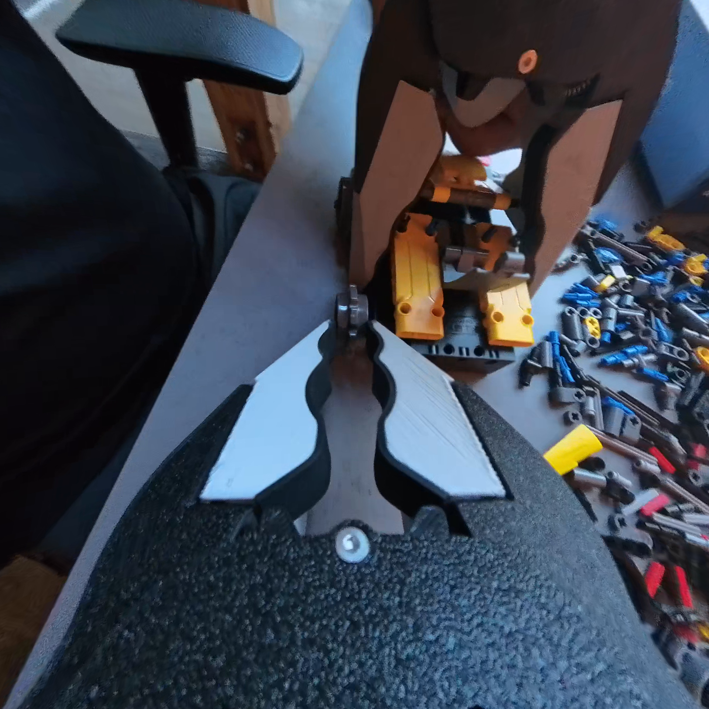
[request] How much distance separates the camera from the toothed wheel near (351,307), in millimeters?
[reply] About 141 mm from the camera.
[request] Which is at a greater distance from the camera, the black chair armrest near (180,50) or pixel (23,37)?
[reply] My answer is the black chair armrest near (180,50).
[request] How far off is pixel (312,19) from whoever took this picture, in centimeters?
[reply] It's 148.6 cm away.
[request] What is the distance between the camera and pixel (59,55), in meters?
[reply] About 1.279 m from the camera.
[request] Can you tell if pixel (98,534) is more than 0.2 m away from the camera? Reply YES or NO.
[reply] NO
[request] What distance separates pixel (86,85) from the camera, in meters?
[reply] About 1.235 m.
